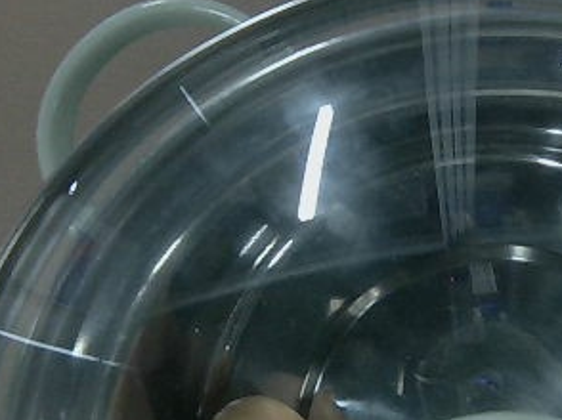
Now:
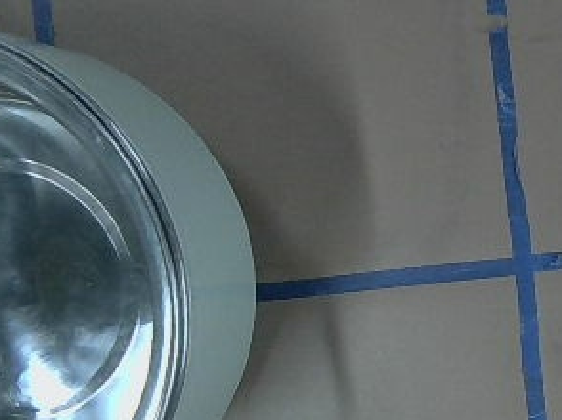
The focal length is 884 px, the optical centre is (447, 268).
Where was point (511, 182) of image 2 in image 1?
out of view
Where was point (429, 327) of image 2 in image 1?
out of view
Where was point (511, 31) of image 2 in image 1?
out of view
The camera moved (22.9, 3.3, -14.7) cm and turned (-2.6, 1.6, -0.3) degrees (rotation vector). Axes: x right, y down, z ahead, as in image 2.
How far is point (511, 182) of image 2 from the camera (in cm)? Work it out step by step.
Match in image 1: out of view, so can't triangulate
Depth by eye ≈ 47.5 cm
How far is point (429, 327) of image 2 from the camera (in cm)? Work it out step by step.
Match in image 1: out of view, so can't triangulate
Depth by eye ≈ 48.2 cm
